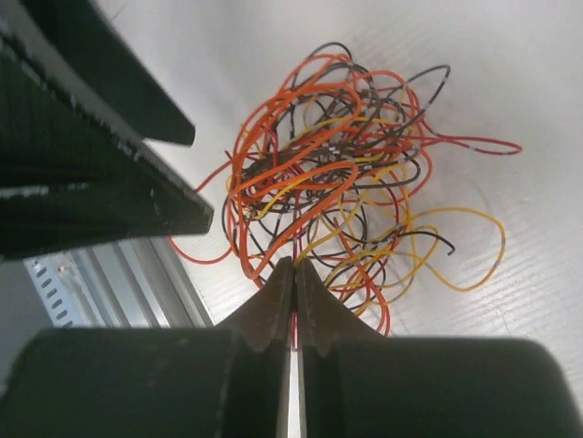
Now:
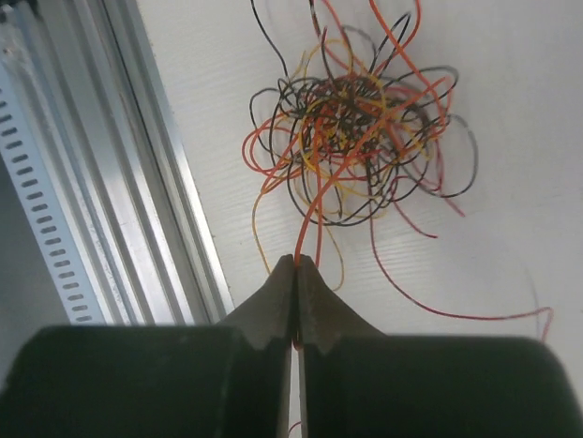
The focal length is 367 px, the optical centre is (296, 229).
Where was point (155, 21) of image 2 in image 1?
hidden
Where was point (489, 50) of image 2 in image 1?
[541, 157]
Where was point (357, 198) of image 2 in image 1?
hidden
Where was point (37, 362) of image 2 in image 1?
on the gripper
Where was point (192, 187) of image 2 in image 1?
hidden
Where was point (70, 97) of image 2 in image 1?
[113, 296]
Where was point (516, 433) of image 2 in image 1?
on the gripper
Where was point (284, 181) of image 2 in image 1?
hidden
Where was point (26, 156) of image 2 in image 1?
hidden
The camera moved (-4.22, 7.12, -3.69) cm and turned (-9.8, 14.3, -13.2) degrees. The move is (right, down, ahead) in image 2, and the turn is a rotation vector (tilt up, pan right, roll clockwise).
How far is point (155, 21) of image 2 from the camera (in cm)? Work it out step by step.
Match in image 1: hidden, so can't triangulate
Depth ≈ 26.9 cm
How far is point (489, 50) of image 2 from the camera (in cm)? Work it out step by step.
Match in image 1: (541, 157)
Lens distortion: small
With the camera's turn undone = (541, 157) rotated by (9.8, -14.3, 13.2) degrees = (447, 147)
Disparity in y = 147 - 50 = 97 px
Pixels from centre = 147 - 229 = -82 px
Depth = (focal length · move down - pixels from centre · move ahead) / disparity = (367 · 7.12 - (-82) · (-3.69)) / 97 = (2613.04 - 302.58) / 97 = 2310.46 / 97 = 23.8 cm
